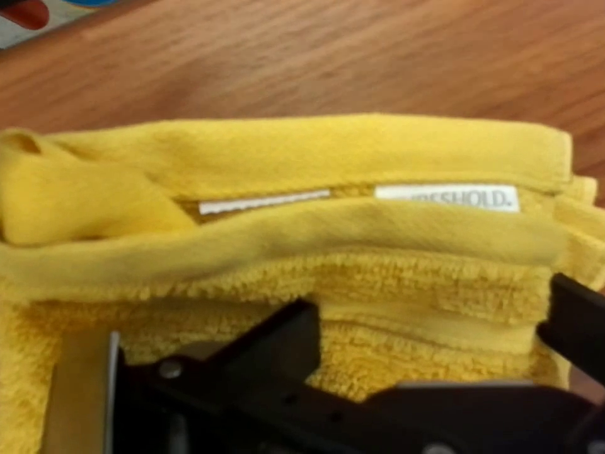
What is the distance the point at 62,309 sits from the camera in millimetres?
126

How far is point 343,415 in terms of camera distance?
3.14 inches

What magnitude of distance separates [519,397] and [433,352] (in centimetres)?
4.7

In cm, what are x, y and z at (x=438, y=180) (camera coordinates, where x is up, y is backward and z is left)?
(1.3, -12.6, -3.8)

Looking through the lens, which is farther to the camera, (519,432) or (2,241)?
(2,241)

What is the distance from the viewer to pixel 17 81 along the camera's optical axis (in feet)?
0.445

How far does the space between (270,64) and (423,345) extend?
0.096 metres

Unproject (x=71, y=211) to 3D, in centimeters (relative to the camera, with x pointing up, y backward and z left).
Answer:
(0.4, -11.8, 5.7)

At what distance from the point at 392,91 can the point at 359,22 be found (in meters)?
0.023

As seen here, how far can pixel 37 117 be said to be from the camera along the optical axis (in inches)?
5.37

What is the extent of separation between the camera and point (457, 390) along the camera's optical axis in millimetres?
93

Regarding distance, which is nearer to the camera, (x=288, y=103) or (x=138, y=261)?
(x=138, y=261)

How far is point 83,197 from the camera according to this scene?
0.119 metres

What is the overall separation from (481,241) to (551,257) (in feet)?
0.074

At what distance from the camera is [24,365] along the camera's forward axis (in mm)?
125

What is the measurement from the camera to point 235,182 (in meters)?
0.125

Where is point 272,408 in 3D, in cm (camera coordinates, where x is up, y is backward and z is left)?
(-3.4, -8.7, 0.6)

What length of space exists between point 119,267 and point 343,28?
0.095 meters

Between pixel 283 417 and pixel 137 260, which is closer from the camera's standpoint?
pixel 283 417

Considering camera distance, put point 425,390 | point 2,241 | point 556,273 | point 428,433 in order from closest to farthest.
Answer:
point 428,433 → point 425,390 → point 2,241 → point 556,273

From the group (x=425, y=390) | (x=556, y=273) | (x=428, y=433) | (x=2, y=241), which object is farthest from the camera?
(x=556, y=273)

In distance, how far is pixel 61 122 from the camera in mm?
137

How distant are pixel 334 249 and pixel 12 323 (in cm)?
8.6
